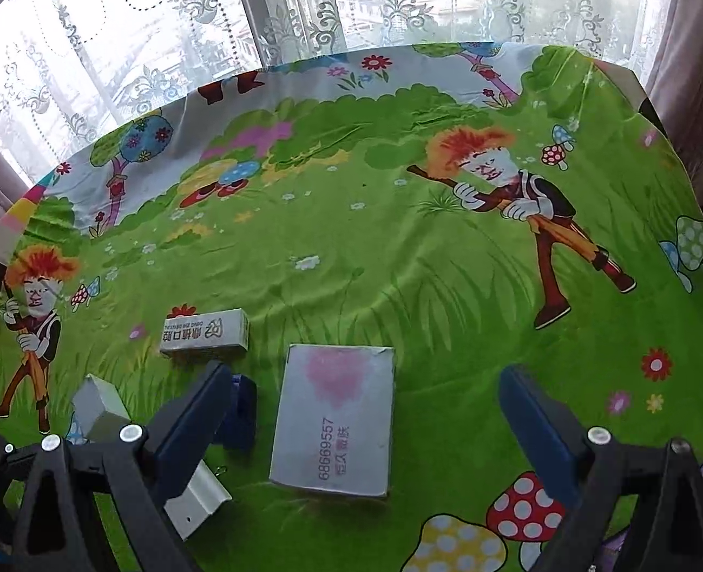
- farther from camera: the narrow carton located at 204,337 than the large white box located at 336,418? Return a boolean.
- true
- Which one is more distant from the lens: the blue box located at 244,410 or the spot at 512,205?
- the spot at 512,205
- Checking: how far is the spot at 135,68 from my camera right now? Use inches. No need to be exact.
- about 16 in
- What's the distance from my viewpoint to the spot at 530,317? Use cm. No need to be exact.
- about 22 cm
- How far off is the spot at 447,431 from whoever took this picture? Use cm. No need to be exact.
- about 19 cm
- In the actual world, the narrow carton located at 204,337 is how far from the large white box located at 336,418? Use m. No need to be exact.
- about 0.13 m
